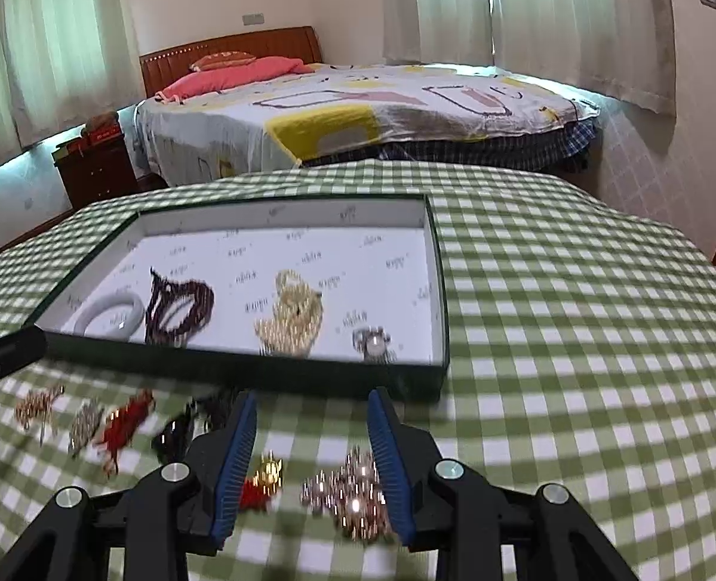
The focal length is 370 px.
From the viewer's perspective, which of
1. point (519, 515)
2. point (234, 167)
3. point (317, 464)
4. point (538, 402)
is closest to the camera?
point (519, 515)

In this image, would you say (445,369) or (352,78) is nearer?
(445,369)

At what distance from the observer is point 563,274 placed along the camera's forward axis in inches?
11.20

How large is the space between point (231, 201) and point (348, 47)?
2482mm

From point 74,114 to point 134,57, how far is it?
0.520 meters

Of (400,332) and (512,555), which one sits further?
(400,332)

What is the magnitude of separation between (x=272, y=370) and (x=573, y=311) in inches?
8.76

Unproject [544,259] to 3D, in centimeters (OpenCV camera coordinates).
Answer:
(17.2, -3.0, 30.4)

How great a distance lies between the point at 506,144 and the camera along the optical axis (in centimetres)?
89.7

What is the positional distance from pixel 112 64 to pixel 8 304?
2.206 meters

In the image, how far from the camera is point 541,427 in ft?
0.566

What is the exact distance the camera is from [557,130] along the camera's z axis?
3.402 ft

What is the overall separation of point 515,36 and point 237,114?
1.382m

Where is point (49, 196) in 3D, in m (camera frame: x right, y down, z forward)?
(-1.995, -0.674, 1.724)

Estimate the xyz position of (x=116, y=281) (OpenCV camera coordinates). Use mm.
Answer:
(-237, -12, 307)

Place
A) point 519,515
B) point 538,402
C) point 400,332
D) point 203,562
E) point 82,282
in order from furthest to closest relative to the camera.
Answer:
point 82,282 > point 400,332 > point 538,402 > point 203,562 > point 519,515

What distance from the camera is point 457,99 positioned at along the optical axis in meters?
0.875

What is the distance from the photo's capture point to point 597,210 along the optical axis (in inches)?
15.99

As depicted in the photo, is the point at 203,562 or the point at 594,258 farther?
the point at 594,258

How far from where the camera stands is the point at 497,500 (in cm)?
6.5

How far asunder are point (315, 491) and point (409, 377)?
0.072m

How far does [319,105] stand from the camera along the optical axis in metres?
0.647

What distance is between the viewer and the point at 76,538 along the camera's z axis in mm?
41
